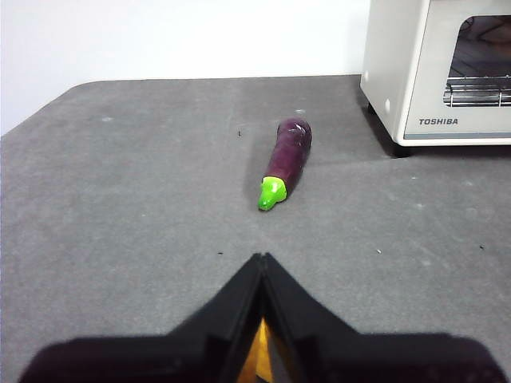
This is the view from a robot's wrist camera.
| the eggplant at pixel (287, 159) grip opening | 1.5 inches |
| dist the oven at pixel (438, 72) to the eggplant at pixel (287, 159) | 6.8 inches |
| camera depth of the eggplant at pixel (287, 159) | 15.2 inches |
